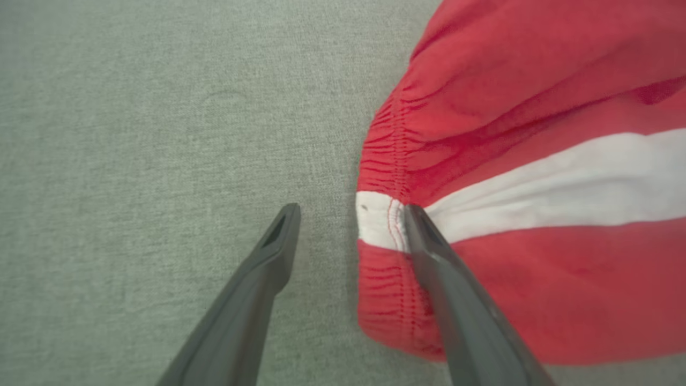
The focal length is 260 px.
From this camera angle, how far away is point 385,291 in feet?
0.30

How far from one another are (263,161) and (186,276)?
5.8 centimetres

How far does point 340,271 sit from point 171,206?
0.08 m

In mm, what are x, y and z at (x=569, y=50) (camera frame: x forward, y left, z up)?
(82, -75, 51)

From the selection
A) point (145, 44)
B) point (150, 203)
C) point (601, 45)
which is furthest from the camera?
point (145, 44)

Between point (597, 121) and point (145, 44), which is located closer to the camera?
point (597, 121)

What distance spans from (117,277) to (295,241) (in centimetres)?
7.3

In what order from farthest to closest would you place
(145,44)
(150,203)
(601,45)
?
(145,44) → (150,203) → (601,45)

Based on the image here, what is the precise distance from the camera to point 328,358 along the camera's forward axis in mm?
96

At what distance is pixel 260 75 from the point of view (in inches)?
5.53

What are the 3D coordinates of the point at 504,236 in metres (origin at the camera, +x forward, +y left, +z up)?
(0.097, -0.061, -0.012)

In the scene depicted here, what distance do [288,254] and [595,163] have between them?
0.379 feet

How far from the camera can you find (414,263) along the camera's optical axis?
9.0cm

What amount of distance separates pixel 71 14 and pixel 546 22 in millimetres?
273

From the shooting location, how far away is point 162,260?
101mm

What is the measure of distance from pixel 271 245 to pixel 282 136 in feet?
0.20

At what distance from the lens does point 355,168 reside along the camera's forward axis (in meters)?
0.12

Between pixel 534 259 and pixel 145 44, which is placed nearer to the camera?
pixel 534 259

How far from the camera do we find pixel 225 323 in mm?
63

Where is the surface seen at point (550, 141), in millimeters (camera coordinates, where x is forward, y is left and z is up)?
(100, -81, 25)

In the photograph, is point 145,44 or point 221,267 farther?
point 145,44

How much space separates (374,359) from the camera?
3.82 inches

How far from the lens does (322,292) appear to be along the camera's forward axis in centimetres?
10.3
